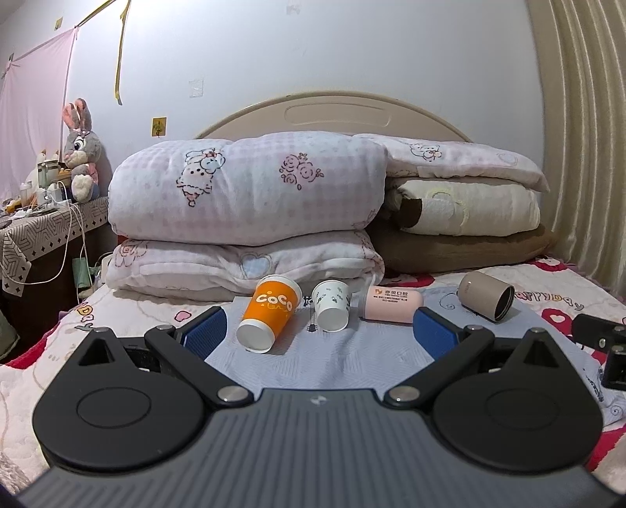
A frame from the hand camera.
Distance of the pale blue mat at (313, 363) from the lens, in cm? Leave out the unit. 40.2
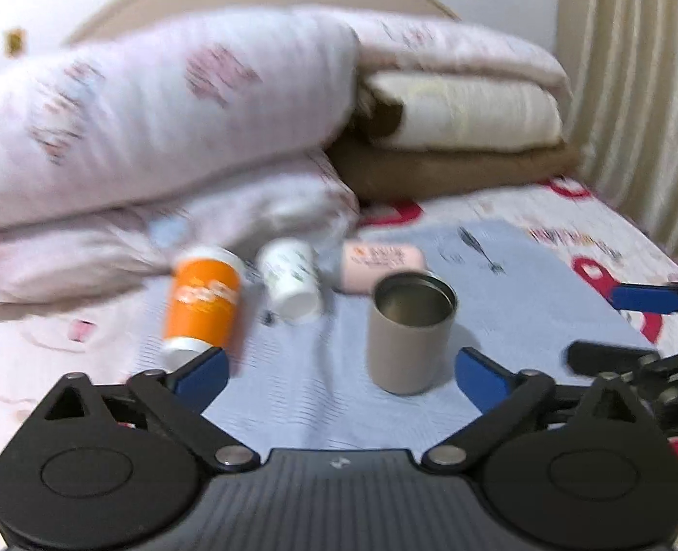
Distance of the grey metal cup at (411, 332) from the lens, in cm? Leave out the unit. 27.7
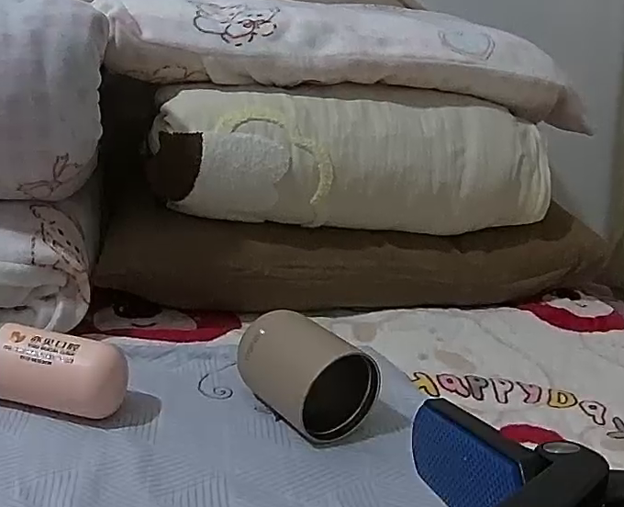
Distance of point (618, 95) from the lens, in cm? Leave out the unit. 138.2
